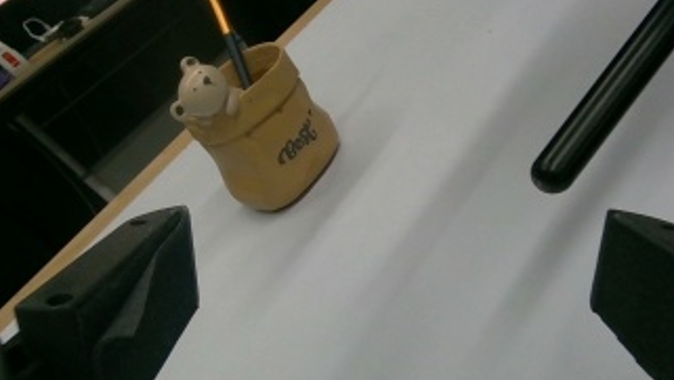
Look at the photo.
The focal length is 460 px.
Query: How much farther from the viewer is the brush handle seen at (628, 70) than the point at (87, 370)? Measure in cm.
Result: 6.1
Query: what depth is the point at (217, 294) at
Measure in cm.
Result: 27.2
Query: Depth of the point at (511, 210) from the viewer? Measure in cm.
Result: 20.9
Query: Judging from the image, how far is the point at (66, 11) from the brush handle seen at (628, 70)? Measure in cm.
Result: 175.2
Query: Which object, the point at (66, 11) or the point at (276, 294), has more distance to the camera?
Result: point at (66, 11)
